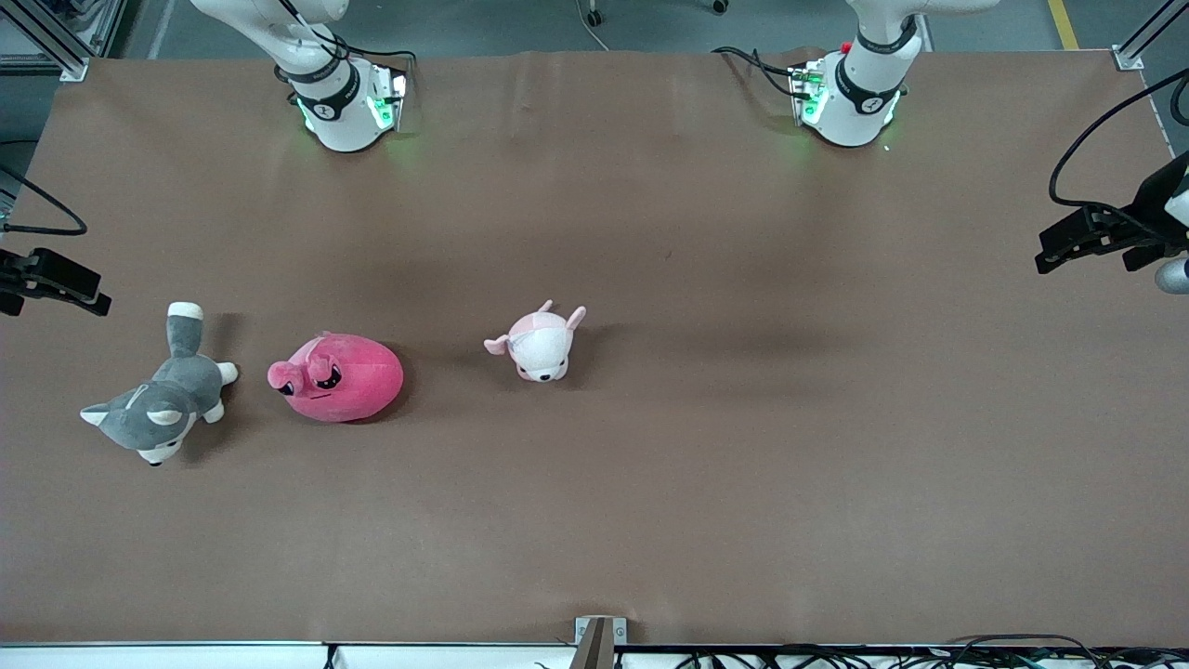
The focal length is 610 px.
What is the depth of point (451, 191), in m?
1.249
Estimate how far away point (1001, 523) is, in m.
1.012
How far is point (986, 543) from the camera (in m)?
0.998
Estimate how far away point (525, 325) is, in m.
0.960
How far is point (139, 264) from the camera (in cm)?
120.6
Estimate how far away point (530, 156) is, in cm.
127.7
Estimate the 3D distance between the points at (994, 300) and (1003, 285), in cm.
3.9
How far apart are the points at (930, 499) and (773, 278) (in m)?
0.467
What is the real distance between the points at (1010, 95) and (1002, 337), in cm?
57.9
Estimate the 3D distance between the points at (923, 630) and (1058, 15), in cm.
268.8
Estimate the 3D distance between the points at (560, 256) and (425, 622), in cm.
67.8
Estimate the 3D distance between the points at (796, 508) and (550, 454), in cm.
42.4
